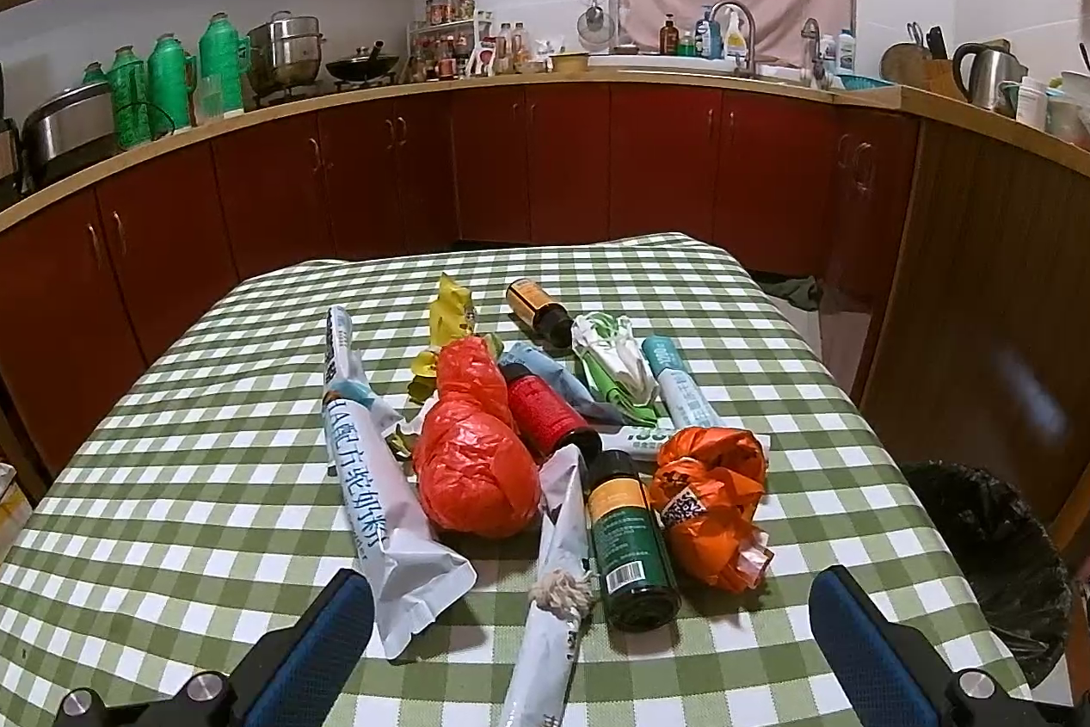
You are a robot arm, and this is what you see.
Q: Would a 1 centimeter slot accommodate the green bottle widthwise? (Y/N)
A: N.
Q: Let me know the depth of the checked tabletop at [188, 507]. Measure in centimetres.
A: 20.1 centimeters.
